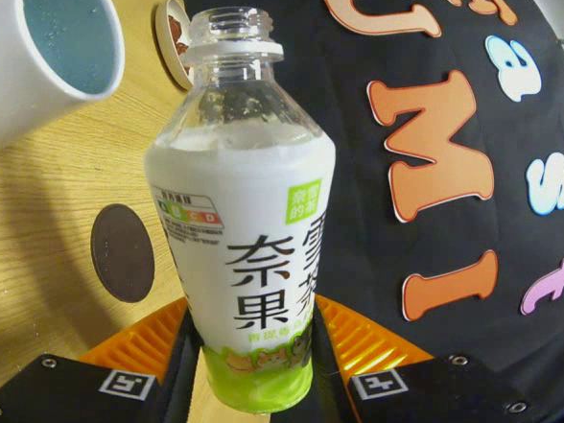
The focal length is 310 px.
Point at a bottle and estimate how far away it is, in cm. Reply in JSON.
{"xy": [241, 214], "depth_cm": 7.6}
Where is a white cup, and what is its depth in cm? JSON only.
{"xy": [9, 56], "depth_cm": 6.0}
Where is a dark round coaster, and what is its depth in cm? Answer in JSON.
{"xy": [123, 253], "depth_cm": 25.5}
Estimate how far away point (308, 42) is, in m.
0.675
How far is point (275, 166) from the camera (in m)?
0.073
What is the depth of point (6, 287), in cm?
12.7
